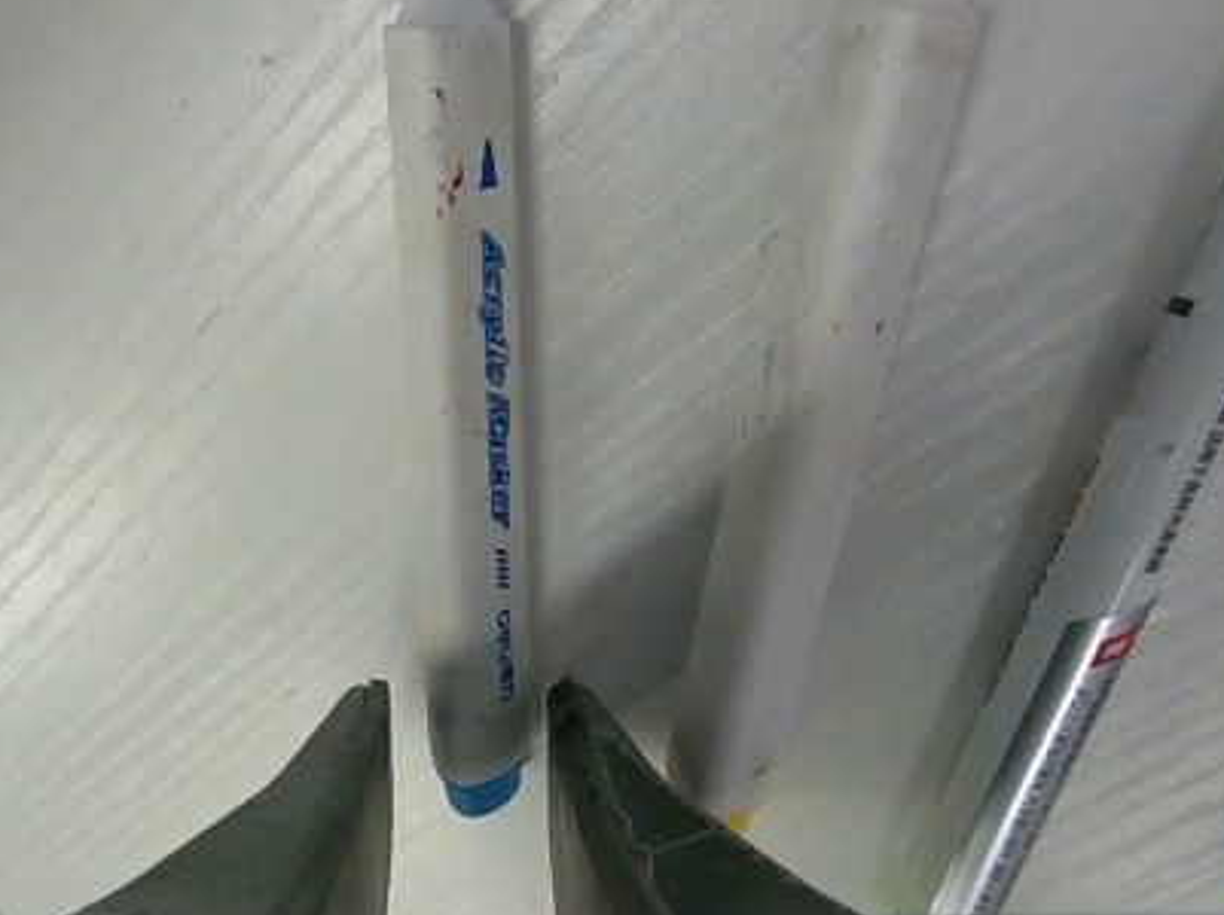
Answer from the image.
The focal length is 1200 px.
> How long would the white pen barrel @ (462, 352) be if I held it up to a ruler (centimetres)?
approximately 9.1 centimetres
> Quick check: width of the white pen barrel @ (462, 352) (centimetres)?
approximately 1.2 centimetres
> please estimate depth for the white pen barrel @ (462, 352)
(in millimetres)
approximately 130 millimetres
